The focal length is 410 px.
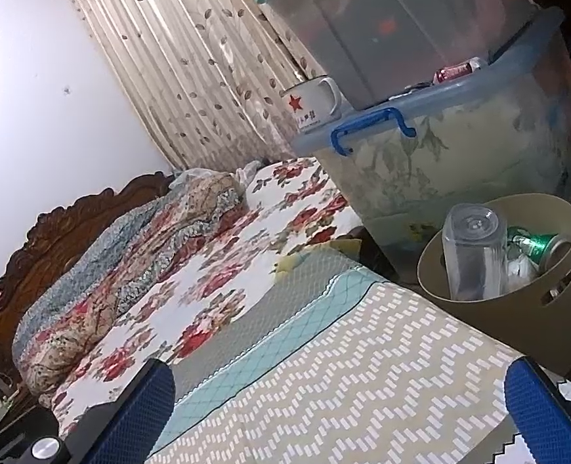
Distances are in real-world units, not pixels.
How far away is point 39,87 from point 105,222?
106.5cm

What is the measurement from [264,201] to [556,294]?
1.397m

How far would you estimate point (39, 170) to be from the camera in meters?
2.243

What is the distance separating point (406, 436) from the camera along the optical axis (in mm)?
279

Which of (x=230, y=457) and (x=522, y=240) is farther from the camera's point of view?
(x=522, y=240)

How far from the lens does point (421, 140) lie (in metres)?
0.576

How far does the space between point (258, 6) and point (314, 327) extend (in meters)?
1.354

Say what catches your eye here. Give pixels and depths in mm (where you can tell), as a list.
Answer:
- tan waste bin (530, 316): 364 mm
- star-marked enamel mug (310, 99): 711 mm
- clear plastic bottle (472, 243)
- green can (540, 247): 398 mm

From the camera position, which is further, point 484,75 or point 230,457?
point 484,75

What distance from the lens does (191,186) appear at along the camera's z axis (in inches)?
87.77

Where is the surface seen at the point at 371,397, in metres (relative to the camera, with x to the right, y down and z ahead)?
(0.075, 0.151, 0.341)

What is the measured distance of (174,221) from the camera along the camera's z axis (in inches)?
75.13

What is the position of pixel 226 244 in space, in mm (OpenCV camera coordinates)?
(-226, 46, 1527)

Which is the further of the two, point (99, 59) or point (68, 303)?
point (99, 59)

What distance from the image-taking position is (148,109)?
2485 mm

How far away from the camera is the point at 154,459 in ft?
1.435

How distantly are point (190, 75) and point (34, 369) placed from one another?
1561 millimetres

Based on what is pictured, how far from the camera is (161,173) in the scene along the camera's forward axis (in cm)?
268.5
